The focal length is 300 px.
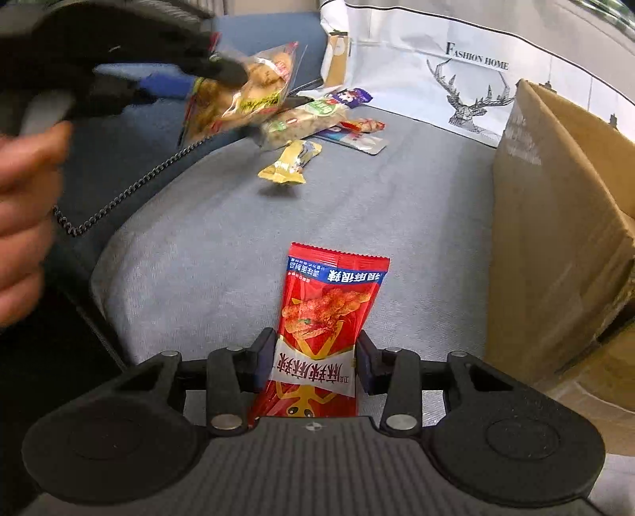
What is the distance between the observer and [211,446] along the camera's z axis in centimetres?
4.8

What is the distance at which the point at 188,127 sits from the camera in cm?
17.0

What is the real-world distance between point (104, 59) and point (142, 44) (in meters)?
0.02

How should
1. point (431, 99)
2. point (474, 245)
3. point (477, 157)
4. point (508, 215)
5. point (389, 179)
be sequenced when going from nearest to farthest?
point (508, 215), point (474, 245), point (389, 179), point (477, 157), point (431, 99)

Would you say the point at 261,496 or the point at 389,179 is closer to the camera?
the point at 261,496

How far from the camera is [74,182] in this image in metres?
0.16

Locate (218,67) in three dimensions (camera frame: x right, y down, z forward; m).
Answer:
(-0.051, -0.106, 0.126)

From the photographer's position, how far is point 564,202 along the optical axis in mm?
99

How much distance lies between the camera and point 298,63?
1.267 feet

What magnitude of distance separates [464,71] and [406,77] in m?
0.12

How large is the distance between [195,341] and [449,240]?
0.22 meters

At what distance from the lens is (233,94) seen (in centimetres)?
16.3

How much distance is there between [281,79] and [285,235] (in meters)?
0.13

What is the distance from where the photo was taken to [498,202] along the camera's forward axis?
0.24 m

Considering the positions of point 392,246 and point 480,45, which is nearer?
point 392,246

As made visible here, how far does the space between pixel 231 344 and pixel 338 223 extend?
0.14 metres

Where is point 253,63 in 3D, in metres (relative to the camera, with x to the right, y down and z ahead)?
(-0.044, -0.146, 0.174)

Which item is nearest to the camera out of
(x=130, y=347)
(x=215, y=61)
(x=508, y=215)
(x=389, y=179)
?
(x=215, y=61)

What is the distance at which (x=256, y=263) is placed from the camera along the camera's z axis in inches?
8.67

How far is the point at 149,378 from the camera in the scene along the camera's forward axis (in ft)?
0.24

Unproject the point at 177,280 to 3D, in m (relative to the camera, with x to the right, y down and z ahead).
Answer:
(-0.102, 0.011, 0.205)

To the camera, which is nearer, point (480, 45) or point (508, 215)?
point (508, 215)

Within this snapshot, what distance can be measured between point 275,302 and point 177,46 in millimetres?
165
